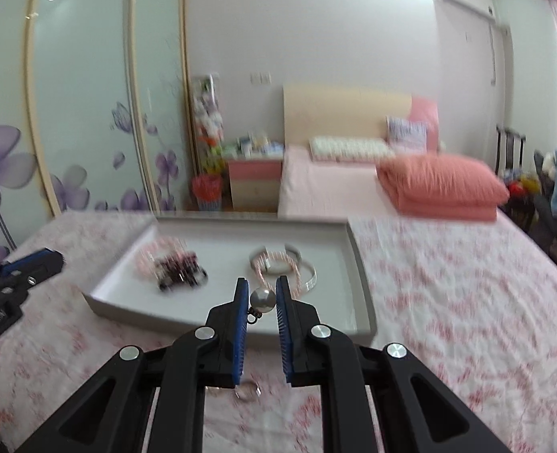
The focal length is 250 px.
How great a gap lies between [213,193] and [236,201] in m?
0.231

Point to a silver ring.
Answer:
[245, 391]

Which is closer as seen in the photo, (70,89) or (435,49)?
(70,89)

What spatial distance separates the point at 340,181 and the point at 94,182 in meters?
1.397

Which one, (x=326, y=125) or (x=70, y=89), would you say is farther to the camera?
(x=326, y=125)

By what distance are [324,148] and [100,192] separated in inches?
59.93

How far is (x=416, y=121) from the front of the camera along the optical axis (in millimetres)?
1888

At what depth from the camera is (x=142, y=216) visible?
46.9cm

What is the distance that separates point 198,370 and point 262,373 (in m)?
0.161

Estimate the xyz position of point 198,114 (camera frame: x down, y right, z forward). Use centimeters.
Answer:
(-96.0, -67.2, 189.5)

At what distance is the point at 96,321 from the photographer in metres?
0.227

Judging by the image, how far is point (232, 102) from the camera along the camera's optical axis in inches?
79.56

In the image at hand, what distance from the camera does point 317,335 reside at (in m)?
0.076

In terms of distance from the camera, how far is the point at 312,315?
91 mm

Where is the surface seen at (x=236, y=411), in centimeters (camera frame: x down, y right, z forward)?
(15.4, -3.1, 16.2)

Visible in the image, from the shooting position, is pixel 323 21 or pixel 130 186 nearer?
pixel 130 186

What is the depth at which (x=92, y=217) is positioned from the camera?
1.557 feet

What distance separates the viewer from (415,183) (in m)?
1.000
